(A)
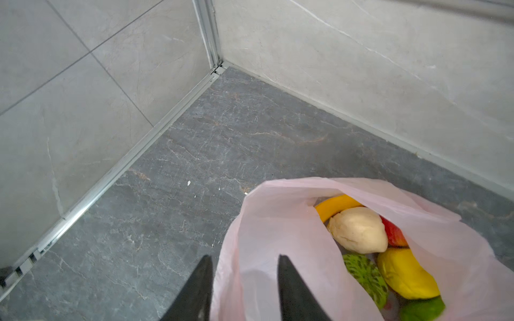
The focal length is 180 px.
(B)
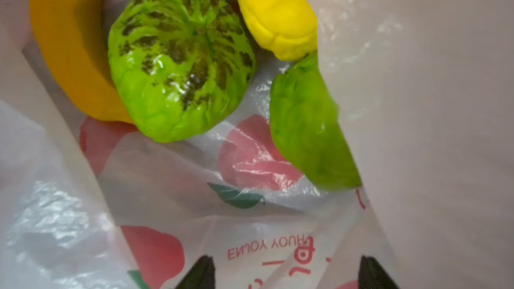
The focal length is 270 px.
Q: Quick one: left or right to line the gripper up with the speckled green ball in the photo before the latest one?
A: Right.
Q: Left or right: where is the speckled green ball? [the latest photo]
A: Left.
